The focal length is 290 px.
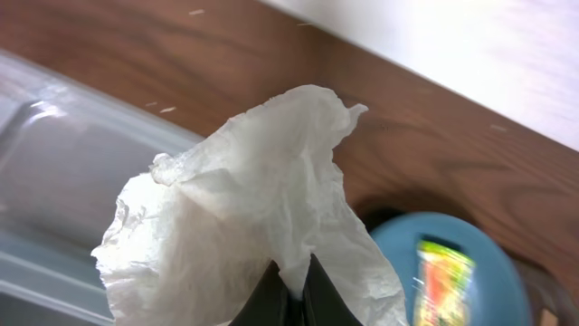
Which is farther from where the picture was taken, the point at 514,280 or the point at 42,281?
the point at 514,280

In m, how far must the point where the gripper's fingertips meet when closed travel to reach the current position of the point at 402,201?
0.282

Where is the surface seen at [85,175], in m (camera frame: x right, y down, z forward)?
(-0.204, 0.011, 0.287)

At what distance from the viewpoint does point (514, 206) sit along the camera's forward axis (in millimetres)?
370

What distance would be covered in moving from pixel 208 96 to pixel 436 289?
326 millimetres

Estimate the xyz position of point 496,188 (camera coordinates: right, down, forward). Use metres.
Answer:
(0.259, 0.032, 0.369)

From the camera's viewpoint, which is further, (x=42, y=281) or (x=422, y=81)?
(x=422, y=81)

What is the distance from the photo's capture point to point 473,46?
0.307m

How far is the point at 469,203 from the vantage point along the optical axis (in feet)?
1.181

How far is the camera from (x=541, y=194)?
38.0 centimetres

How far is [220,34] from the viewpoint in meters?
0.339

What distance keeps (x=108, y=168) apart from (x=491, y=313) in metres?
0.428

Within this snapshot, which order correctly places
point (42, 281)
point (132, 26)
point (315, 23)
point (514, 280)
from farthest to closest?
1. point (315, 23)
2. point (132, 26)
3. point (514, 280)
4. point (42, 281)

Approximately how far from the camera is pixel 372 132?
35.2cm

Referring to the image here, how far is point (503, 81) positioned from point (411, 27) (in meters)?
0.128

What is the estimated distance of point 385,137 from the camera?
35.4 centimetres

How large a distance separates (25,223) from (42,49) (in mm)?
178

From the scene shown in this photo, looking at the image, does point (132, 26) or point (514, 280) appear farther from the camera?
point (132, 26)

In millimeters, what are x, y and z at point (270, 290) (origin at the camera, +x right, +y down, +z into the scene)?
(-5, 29, 67)

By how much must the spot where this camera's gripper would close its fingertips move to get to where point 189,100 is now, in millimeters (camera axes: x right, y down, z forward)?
(-111, -102, 225)

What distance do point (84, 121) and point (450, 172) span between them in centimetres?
41.6

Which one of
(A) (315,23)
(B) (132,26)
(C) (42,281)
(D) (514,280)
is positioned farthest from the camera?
(A) (315,23)

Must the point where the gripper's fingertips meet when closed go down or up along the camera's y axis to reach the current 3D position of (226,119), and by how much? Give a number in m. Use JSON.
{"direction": "up", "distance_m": 0.083}

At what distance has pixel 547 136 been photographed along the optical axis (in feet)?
1.288

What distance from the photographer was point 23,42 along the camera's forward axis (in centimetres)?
30.0

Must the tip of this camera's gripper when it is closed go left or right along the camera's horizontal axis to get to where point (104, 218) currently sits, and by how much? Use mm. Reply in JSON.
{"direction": "left", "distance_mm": 182}

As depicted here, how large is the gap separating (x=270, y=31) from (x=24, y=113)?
0.269 meters
